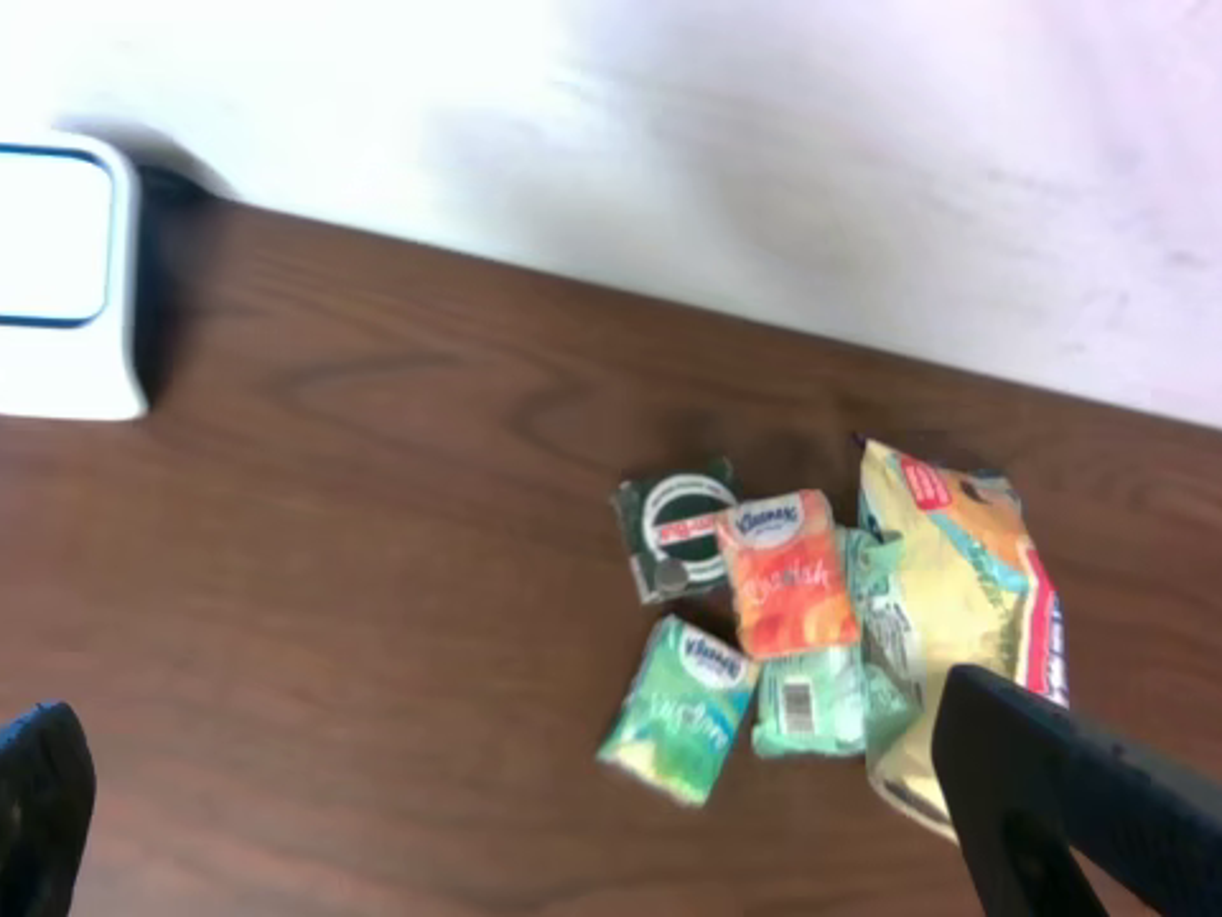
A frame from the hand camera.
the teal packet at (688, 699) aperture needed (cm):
5.2
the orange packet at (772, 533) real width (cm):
5.1
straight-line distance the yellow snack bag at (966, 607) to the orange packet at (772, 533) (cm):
10.0
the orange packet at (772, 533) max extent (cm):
7.2
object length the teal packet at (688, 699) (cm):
7.5
